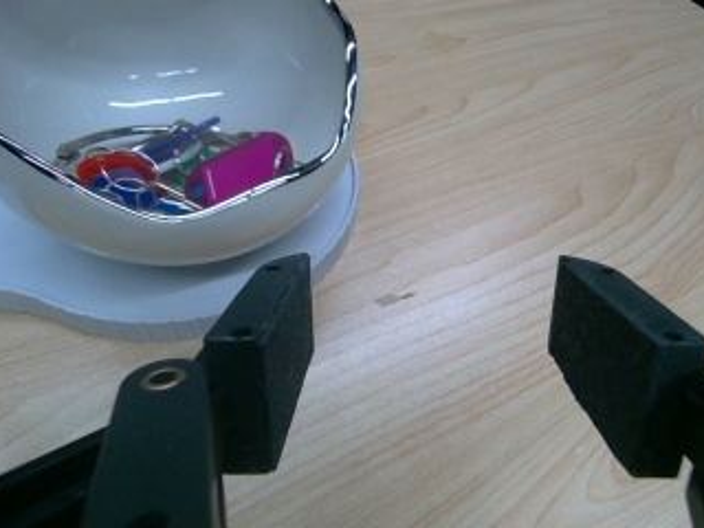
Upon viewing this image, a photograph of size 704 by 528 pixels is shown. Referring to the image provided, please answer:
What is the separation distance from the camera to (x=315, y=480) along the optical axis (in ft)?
0.563

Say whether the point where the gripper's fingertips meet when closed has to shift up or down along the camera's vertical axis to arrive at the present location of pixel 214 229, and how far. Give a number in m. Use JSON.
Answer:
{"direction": "up", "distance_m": 0.018}

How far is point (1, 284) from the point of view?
188 mm

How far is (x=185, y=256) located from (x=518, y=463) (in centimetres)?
14.5

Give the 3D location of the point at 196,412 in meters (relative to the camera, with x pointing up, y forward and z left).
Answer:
(-0.019, 0.062, 0.020)

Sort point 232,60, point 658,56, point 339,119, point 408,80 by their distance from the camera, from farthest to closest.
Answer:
1. point 658,56
2. point 408,80
3. point 232,60
4. point 339,119

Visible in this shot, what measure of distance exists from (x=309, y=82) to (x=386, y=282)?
96 millimetres

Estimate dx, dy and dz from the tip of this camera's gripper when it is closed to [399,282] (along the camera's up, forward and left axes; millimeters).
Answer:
(-1, 112, -4)

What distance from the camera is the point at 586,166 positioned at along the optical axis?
11.35 inches

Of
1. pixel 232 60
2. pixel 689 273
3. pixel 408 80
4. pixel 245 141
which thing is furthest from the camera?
pixel 408 80

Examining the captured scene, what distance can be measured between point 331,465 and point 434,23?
33.2 cm

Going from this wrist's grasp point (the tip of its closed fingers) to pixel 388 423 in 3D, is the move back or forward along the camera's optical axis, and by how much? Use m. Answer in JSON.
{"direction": "forward", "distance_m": 0.073}

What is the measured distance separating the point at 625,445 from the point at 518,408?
0.128m

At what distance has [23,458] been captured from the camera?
6.61 inches

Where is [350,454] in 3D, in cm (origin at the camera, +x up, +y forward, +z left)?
(-7.1, 17.8, 0.0)

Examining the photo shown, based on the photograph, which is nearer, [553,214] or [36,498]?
[36,498]

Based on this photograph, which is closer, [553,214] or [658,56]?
[553,214]

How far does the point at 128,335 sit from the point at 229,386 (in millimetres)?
137

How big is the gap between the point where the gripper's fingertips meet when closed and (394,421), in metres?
0.091

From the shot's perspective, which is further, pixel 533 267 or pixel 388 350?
pixel 533 267

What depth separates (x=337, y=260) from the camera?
0.747 feet

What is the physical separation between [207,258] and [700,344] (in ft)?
0.474

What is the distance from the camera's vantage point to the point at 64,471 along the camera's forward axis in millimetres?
66

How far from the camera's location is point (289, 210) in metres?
0.166

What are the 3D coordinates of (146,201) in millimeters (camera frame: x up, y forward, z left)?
(21, 167, 69)

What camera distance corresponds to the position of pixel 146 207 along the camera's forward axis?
166 mm

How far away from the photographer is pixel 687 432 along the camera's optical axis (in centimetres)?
6.7
